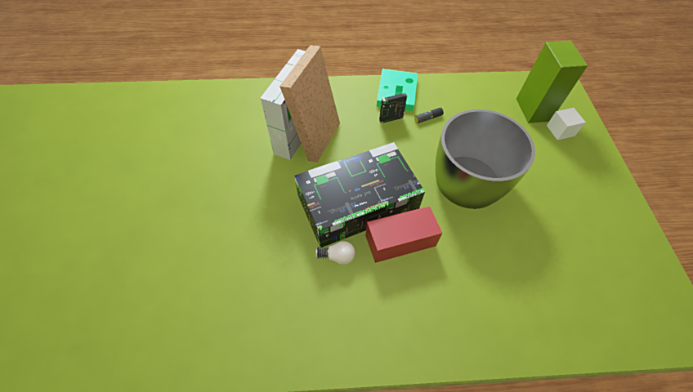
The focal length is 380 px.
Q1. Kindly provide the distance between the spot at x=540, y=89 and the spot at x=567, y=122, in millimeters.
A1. 69mm

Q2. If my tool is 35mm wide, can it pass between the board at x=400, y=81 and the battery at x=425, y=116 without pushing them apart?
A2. no

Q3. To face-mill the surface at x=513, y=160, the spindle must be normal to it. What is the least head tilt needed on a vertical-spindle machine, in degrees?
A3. 83°

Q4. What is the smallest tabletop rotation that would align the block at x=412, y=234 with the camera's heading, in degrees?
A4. 72°

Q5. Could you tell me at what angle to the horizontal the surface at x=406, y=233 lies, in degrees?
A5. 0°

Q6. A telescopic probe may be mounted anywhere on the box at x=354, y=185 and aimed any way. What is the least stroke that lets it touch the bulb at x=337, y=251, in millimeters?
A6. 4mm

